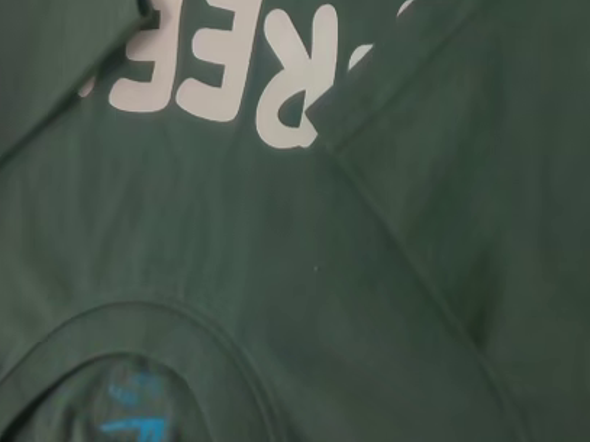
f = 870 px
What's the distance to the point at 583,360 from the camera position? In centimetres, please. Answer in JSON.

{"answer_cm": 23.7}

What's the range from the camera to the point at 518,236? In centimetres, please. Answer in JSON.

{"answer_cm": 25.6}

How much more depth does the point at 7,77 have than the point at 396,99? In centimetres, please. Answer in JSON.

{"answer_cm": 13.4}

How do the point at 23,290 and the point at 306,332 compare, which is closer to the camera? Answer in JSON.

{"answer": "point at 306,332"}

Looking at this photo, what's the depth of the point at 10,413? In centimetres, please. Answer in JSON.

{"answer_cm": 37.0}

Judging from the image, how far is the point at 518,236 from the point at 306,332? In centimetres, please. Answer in JSON.

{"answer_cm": 8.0}

